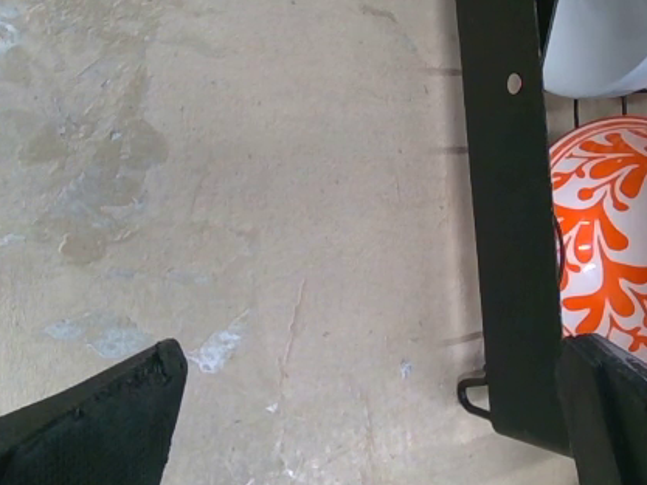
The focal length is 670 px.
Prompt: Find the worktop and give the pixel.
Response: (x=61, y=138)

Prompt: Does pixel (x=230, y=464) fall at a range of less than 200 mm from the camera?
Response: No.

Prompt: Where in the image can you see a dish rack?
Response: (x=506, y=169)

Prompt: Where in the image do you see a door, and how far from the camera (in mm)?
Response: I can't find the door in this picture.

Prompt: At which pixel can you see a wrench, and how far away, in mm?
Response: I'd need a view that shows the wrench, and this one doesn't.

